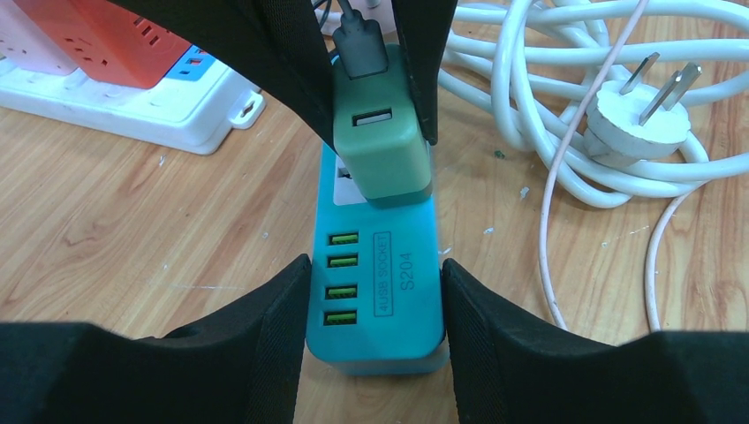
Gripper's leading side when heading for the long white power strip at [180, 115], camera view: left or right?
left

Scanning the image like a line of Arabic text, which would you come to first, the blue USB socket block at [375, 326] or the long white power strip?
the blue USB socket block

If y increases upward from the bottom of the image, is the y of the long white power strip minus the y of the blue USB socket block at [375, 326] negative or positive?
positive

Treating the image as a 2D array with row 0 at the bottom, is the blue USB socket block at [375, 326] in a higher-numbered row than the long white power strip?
no

